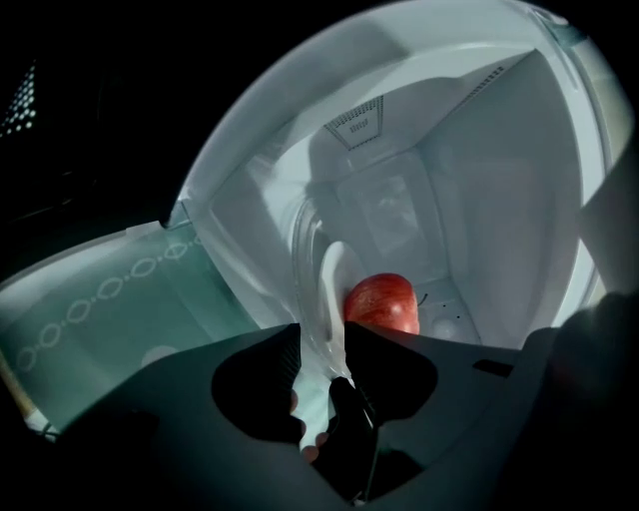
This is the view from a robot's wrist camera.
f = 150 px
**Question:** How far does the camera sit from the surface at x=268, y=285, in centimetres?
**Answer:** 10.1

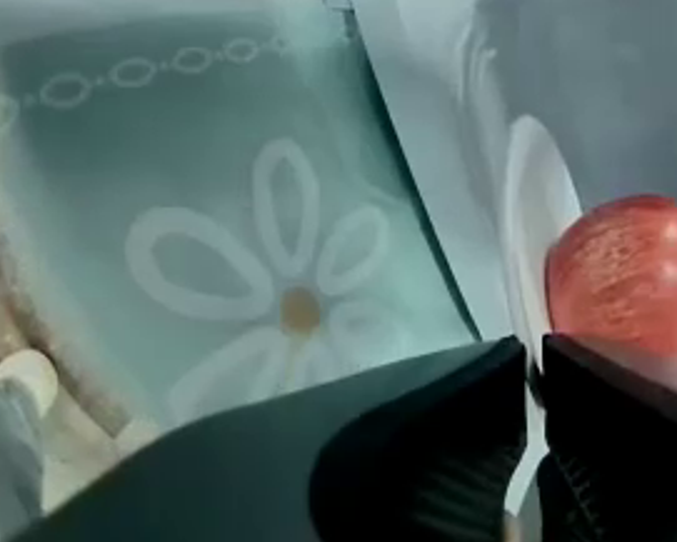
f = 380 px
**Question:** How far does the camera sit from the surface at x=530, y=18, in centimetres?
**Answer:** 31.2

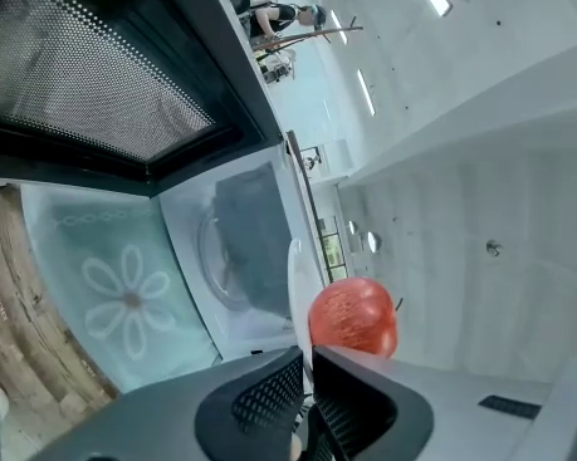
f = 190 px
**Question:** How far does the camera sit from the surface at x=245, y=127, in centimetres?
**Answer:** 19.5

